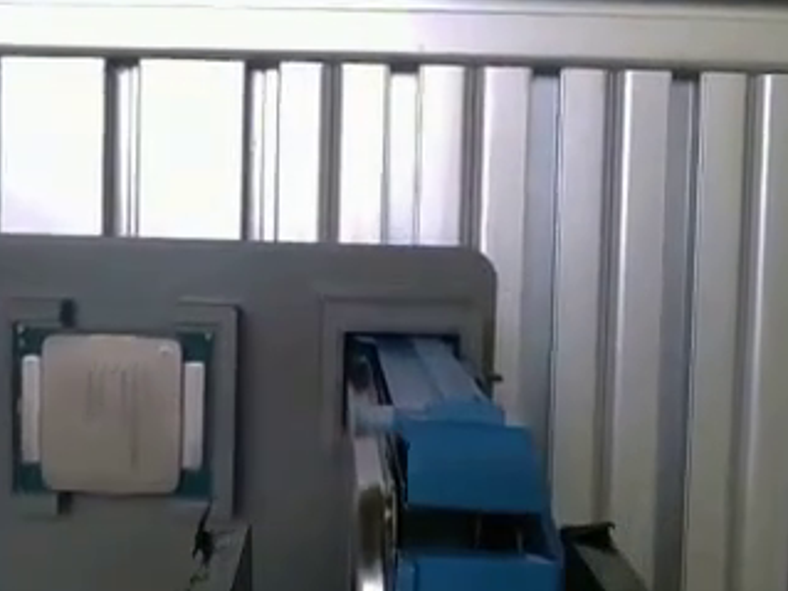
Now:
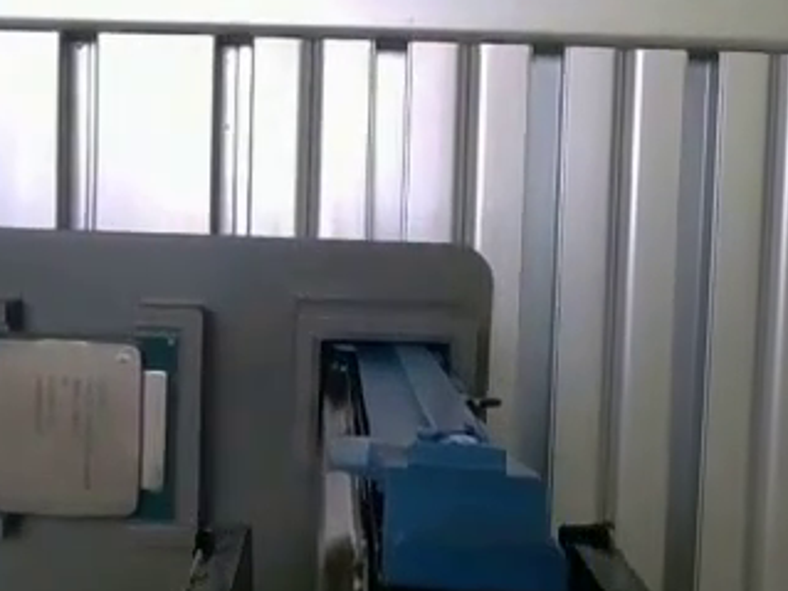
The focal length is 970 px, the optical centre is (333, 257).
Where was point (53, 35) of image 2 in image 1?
[99, 61]
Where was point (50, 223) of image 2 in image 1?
[97, 230]
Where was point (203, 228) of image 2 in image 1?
[235, 234]
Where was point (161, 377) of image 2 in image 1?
[200, 367]
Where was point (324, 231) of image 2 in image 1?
[344, 236]
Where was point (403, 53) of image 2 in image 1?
[415, 75]
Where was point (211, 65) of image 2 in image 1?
[241, 87]
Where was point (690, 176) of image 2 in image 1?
[675, 185]
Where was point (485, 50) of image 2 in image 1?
[489, 72]
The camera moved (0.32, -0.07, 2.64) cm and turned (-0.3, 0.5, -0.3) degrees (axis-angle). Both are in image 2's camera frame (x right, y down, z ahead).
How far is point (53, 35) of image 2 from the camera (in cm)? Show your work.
In image 1: (99, 61)
Lens distortion: small
Corrected for the turn = (99, 61) rotated by (0.3, -0.5, 0.3) degrees = (91, 54)
Shift in x = 91 - 53 = 38 px
Pixels from centre = 91 - 333 = -242 px
Depth = (focal length · move right - pixels from centre · move ahead) / shift = (970 · 0.32 - (-242) · 2.64) / 38 = (310.4 - (-638.88)) / 38 = 949.28 / 38 = 25.0 cm
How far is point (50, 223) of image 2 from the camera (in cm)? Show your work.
In image 1: (97, 230)
Lens distortion: small
Corrected for the turn = (97, 230) rotated by (0.3, -0.5, 0.3) degrees = (88, 224)
Shift in x = 88 - 50 = 38 px
Pixels from centre = 88 - 333 = -245 px
Depth = (focal length · move right - pixels from centre · move ahead) / shift = (970 · 0.32 - (-245) · 2.64) / 38 = (310.4 - (-646.8)) / 38 = 957.2 / 38 = 25.2 cm
